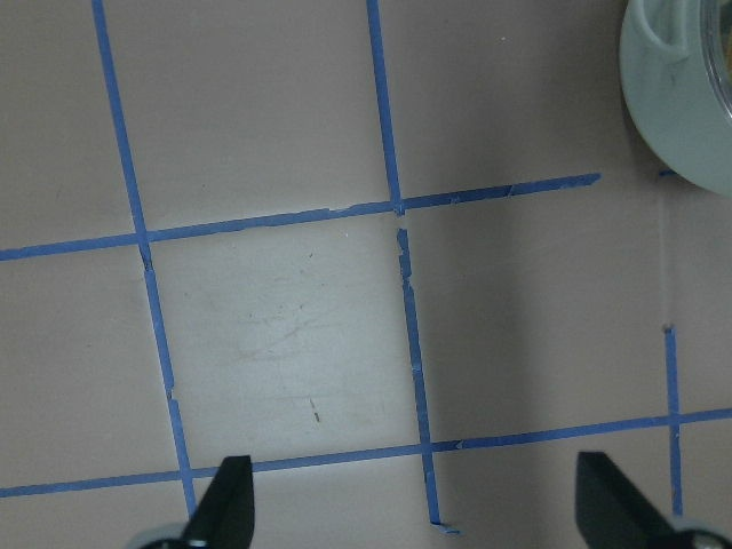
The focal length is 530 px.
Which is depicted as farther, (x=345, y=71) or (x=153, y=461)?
(x=153, y=461)

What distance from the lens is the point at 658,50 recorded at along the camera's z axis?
342 mm

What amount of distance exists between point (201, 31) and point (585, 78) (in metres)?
0.335

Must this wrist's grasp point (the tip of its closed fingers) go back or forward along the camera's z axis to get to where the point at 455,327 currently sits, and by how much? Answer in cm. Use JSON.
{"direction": "forward", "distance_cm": 33.6}

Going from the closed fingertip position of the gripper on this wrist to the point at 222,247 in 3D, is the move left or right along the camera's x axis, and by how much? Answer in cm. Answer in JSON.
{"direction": "left", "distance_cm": 14.7}

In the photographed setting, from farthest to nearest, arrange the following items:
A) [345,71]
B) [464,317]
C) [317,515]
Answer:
[317,515] > [464,317] > [345,71]

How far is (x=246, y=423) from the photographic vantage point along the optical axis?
51.4cm

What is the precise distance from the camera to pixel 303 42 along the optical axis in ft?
1.509

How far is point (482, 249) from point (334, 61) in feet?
0.696

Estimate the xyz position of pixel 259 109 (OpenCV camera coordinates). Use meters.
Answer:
(-0.097, -0.148, 0.469)

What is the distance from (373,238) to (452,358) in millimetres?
136

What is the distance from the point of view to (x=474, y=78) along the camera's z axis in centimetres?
46.2

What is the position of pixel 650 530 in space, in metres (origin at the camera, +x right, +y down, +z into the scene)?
(0.058, 0.052, 0.109)

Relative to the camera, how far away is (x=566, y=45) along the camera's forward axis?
0.456m

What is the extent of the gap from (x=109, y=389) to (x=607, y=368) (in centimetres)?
47.6

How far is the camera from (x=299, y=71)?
0.464m

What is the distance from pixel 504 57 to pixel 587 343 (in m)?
0.270

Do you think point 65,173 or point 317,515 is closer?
point 65,173

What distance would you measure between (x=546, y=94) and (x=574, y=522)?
1.346 ft

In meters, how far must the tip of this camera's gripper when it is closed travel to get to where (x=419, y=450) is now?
0.374

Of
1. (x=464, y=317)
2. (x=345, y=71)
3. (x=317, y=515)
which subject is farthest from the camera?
(x=317, y=515)

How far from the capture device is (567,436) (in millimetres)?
511

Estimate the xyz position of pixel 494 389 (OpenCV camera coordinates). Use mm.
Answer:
(120, 107, 505)

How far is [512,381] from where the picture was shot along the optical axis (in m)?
0.504

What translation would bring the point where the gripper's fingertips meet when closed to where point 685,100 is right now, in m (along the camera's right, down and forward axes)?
(0.204, -0.178, 0.201)

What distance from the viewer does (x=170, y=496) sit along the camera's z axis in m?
0.528

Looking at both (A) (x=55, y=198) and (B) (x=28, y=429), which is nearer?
(A) (x=55, y=198)
